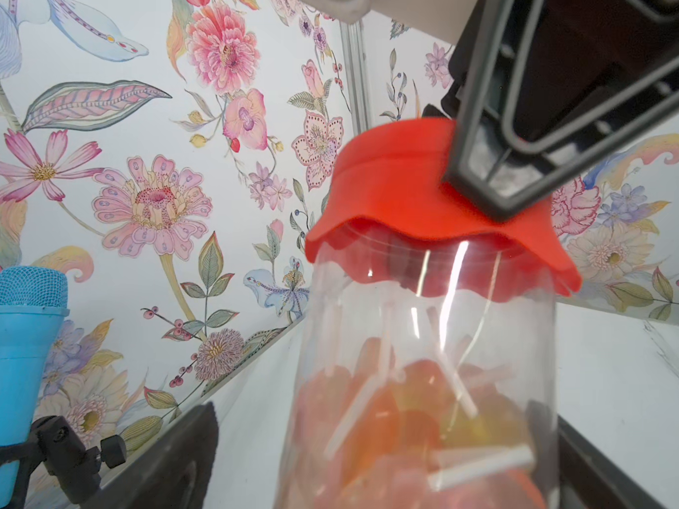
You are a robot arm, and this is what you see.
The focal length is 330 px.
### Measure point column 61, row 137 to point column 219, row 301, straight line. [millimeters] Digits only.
297

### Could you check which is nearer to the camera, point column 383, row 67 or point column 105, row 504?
point column 105, row 504

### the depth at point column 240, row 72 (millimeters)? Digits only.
565

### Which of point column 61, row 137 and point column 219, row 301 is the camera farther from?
point column 219, row 301

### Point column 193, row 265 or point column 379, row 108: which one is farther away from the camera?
point column 379, row 108

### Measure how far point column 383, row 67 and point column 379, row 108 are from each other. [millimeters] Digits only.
82

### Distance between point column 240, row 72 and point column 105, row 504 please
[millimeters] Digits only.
611

